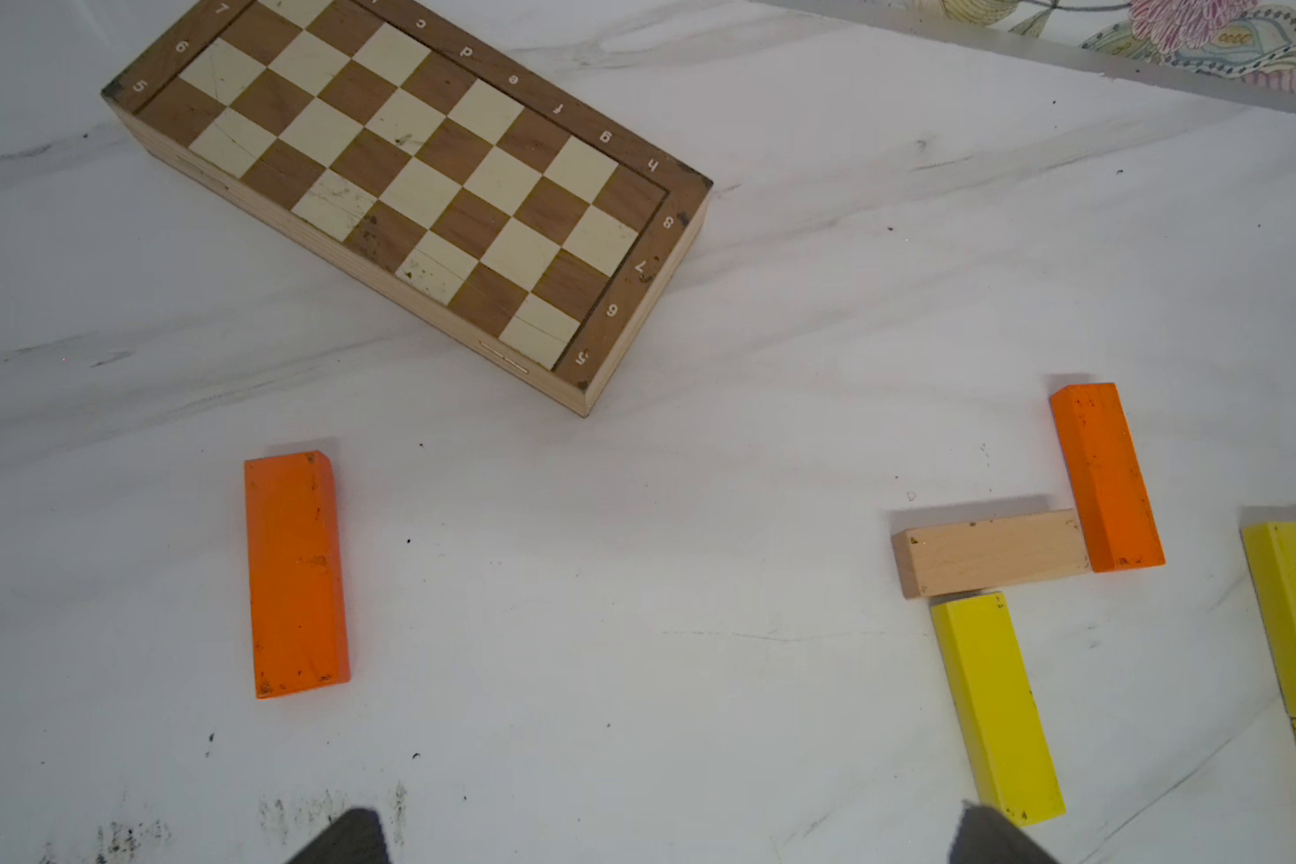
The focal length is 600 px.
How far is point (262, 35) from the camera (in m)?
0.270
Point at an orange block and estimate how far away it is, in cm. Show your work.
Location: (294, 574)
Edges: (285, 455), (304, 690)
Size in pixels = √((304 - 285)² + (690 - 455)²) = 236 px
Physical size ≈ 8.8 cm
Distance = focal length · physical size / size in pixels = 600 · 8.8 / 236 = 22.4 cm
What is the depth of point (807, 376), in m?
0.300
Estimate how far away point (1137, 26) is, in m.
0.405
